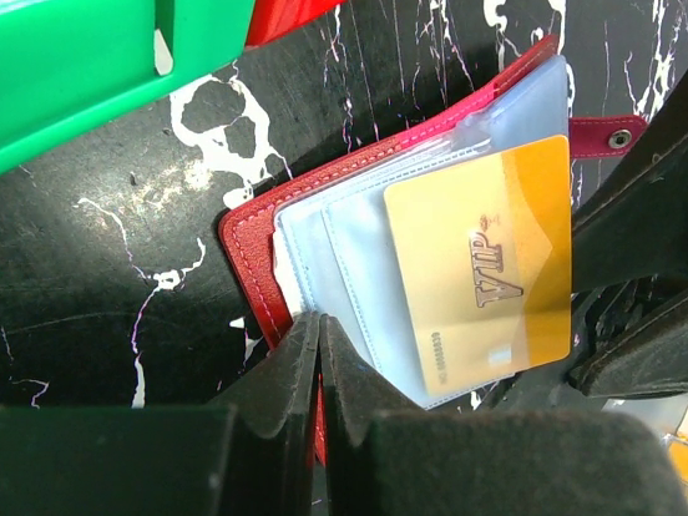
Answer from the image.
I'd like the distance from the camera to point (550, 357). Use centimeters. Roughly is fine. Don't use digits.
eighteen centimetres

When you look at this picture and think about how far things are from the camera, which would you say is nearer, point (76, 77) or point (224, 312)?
point (76, 77)

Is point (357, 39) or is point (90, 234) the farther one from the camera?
point (357, 39)

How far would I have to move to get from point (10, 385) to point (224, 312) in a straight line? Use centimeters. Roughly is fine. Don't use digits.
five centimetres

